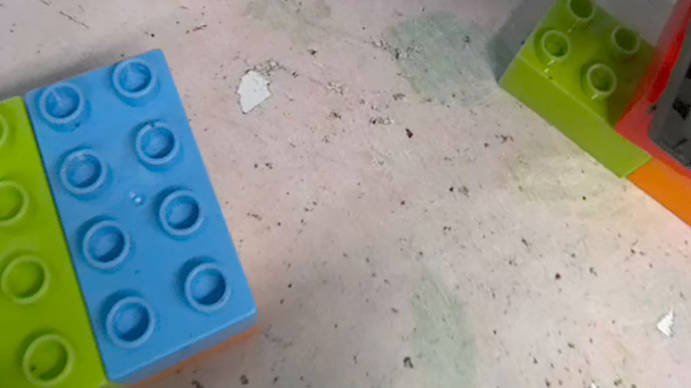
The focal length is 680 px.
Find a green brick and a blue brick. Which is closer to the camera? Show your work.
Green brick: pixel (581, 64), depth: about 19.6 cm
Blue brick: pixel (159, 269), depth: about 14.3 cm
Depths: 14.3 < 19.6
Answer: blue brick
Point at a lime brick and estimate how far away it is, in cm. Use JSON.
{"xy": [4, 358], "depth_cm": 13.3}
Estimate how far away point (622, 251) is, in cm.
20.0
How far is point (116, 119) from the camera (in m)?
0.153
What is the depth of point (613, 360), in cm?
18.9
